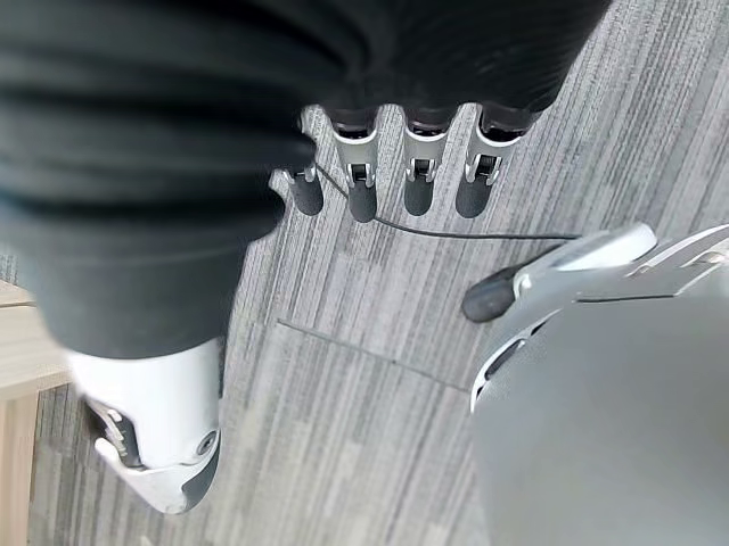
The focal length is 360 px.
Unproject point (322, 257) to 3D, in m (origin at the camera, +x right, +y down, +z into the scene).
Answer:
(-0.042, -0.060, 0.650)

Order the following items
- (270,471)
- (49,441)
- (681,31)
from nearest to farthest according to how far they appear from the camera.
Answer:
(681,31) → (270,471) → (49,441)

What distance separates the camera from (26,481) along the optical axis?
867 mm

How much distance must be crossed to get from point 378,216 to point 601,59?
1.296 feet

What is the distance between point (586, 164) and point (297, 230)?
471 mm

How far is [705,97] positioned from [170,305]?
75.1 cm

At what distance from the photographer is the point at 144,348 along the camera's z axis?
67mm

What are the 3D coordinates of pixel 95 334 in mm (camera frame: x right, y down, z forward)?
(-44, 8, 64)

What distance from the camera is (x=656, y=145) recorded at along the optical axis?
0.521m

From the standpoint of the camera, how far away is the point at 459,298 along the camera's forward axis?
605 millimetres

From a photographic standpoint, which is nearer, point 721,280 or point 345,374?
point 721,280

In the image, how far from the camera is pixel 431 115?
127mm

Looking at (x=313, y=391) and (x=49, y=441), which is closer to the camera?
(x=313, y=391)

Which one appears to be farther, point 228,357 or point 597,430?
point 228,357

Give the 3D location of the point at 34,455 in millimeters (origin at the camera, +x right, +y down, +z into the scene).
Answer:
(-764, 406, 881)

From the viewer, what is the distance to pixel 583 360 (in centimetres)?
17.3

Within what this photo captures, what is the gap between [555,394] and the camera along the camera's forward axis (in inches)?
6.72

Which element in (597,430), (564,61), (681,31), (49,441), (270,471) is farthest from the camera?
(49,441)

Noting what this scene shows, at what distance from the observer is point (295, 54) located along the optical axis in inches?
2.38

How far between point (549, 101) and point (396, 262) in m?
0.522

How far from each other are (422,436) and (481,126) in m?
0.620

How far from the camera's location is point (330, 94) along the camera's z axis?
3.04 inches

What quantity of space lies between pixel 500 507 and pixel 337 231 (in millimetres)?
528
